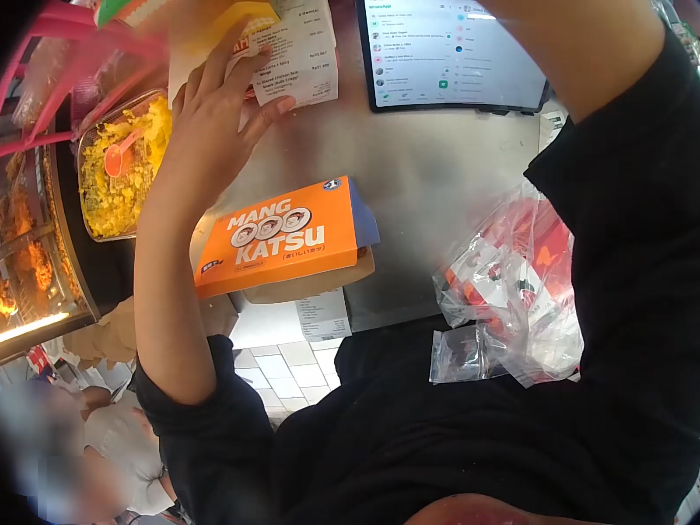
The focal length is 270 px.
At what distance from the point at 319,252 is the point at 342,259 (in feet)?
0.068

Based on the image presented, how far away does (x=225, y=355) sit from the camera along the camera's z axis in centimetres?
29.3

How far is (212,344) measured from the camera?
0.289m

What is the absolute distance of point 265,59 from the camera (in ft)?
0.572

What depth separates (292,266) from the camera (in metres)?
0.226

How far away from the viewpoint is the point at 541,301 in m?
0.262

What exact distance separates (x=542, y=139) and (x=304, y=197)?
455 millimetres

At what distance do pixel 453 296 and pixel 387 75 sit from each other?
0.283 m

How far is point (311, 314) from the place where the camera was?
0.418 m

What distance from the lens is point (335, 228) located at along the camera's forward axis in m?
0.238

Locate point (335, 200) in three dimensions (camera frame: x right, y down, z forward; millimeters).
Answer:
(-15, -61, 262)

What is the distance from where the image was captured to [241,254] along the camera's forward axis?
25.0cm

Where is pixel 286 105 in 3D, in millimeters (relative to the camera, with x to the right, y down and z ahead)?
(-55, -128, 191)

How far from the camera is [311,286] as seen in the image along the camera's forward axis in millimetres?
355

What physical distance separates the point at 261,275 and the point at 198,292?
0.267 ft

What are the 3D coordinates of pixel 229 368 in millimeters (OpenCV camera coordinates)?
(-146, 125, 280)
